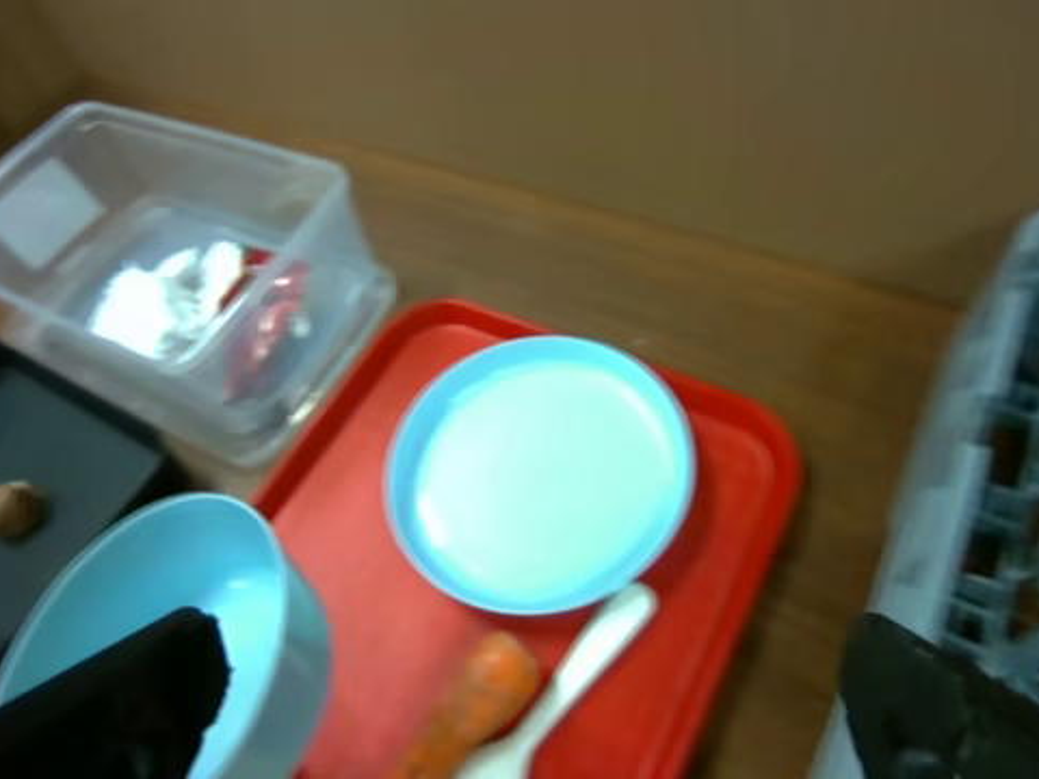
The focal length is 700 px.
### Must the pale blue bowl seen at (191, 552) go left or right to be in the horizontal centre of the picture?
Right

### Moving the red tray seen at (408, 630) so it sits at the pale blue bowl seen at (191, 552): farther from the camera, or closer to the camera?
Closer

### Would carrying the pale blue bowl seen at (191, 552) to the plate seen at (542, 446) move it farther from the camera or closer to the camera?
Farther

